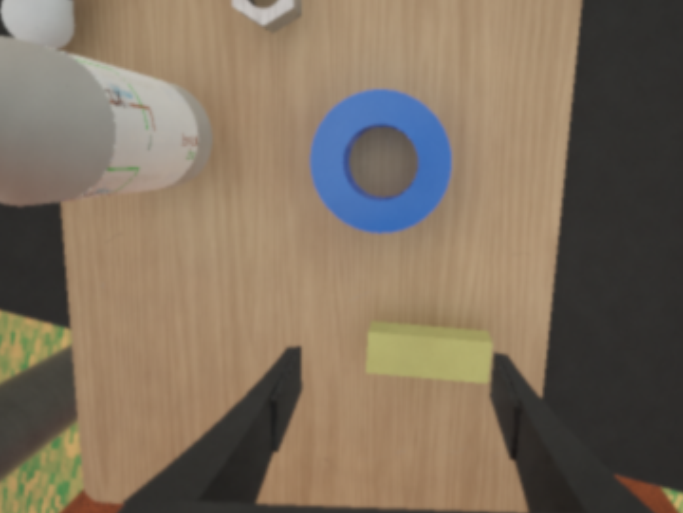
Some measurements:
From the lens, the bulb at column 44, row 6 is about 209 millimetres away.
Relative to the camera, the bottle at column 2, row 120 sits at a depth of 132 millimetres.
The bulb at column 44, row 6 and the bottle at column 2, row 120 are 109 millimetres apart.
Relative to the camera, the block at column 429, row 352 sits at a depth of 220 millimetres.
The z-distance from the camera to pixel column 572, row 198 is 210 millimetres.
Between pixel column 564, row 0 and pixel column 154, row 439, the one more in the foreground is pixel column 564, row 0.
